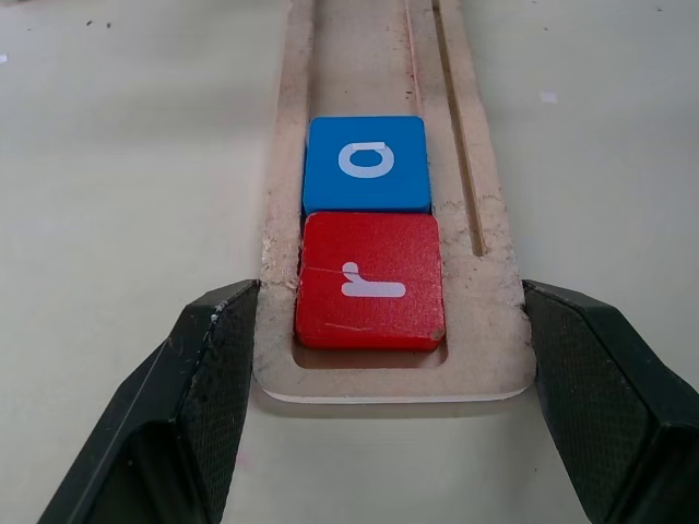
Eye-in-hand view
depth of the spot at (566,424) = 79 millimeters
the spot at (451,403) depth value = 89 millimeters
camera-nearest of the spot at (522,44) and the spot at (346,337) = the spot at (346,337)
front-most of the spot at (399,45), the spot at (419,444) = the spot at (419,444)
